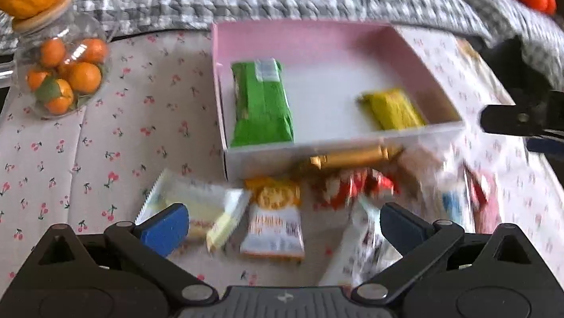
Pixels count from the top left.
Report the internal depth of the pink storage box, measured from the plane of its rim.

About 4.7 cm.

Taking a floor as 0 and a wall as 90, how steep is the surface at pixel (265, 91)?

About 4 deg.

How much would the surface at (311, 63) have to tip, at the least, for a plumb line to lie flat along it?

About 89 deg.

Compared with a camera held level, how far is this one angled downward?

About 56 deg.

